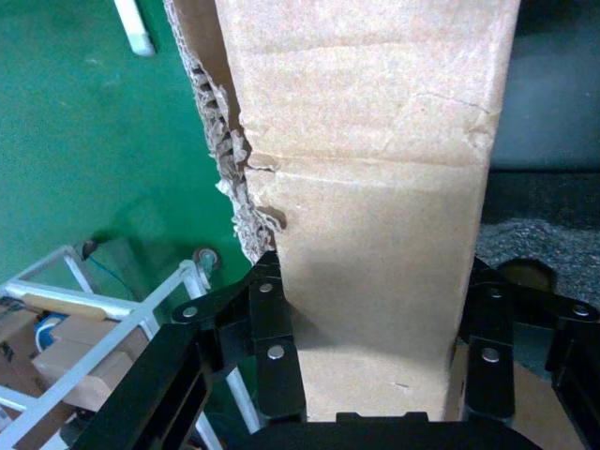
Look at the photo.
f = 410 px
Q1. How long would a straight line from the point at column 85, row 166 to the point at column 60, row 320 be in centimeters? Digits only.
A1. 61

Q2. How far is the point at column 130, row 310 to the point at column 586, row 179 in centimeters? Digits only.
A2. 122

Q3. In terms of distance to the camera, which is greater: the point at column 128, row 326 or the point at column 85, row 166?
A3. point at column 85, row 166

